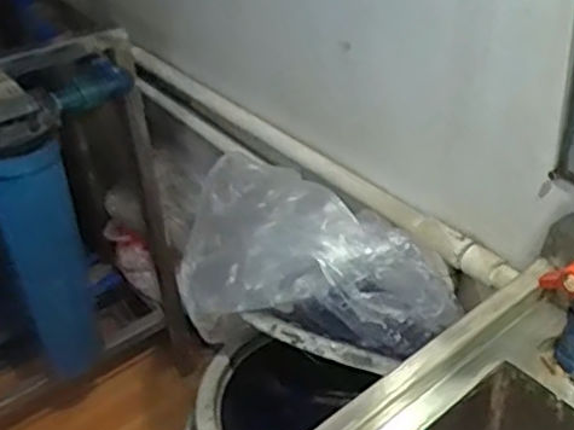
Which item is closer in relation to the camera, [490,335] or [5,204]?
[490,335]

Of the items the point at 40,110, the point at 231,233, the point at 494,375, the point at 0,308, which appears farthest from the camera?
the point at 0,308

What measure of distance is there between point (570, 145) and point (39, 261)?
1005 millimetres

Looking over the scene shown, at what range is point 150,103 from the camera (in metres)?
1.597

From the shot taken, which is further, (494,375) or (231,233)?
(231,233)

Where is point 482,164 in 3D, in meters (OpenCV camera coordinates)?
(0.246, -0.063, 0.909)

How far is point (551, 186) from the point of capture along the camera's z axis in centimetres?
82.5

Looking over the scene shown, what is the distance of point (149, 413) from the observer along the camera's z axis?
6.146 ft

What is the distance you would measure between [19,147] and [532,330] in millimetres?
787

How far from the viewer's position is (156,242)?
172.1cm

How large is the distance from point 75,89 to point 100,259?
0.701m

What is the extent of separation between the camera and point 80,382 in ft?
6.076

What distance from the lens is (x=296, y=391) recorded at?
1.195 metres

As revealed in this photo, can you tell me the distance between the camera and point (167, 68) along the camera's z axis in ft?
4.916

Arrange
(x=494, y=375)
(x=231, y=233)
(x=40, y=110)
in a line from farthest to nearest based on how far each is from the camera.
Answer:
1. (x=40, y=110)
2. (x=231, y=233)
3. (x=494, y=375)

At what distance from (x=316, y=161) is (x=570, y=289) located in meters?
0.617

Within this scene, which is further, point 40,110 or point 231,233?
point 40,110

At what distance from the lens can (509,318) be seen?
744mm

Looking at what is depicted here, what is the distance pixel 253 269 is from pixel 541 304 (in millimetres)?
349

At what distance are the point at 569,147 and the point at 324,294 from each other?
0.330 meters

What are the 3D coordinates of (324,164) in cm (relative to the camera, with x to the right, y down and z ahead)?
(6.4, -7.7, 116.9)

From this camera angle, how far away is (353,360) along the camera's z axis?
0.891 metres

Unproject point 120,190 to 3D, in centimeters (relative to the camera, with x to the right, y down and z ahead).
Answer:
(-33.3, -5.2, 168.2)
